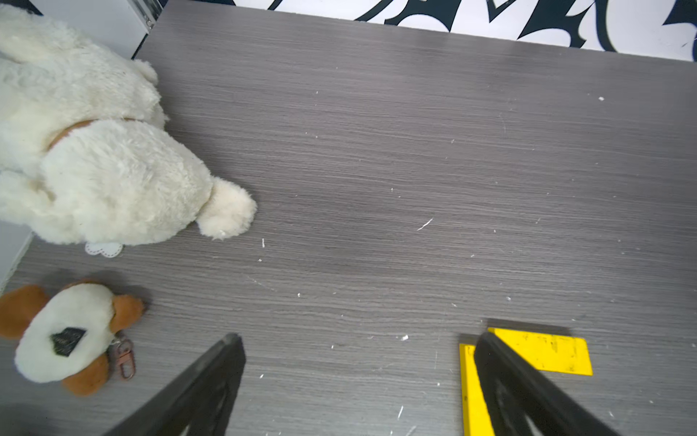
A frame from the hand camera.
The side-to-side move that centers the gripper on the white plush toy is 0.196 meters to the left.
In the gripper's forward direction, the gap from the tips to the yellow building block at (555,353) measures 0.088 meters.
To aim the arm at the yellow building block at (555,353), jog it 0.195 meters to the right and 0.131 meters down.
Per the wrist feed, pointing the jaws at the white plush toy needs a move up.
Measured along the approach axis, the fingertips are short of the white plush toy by 0.117 meters.
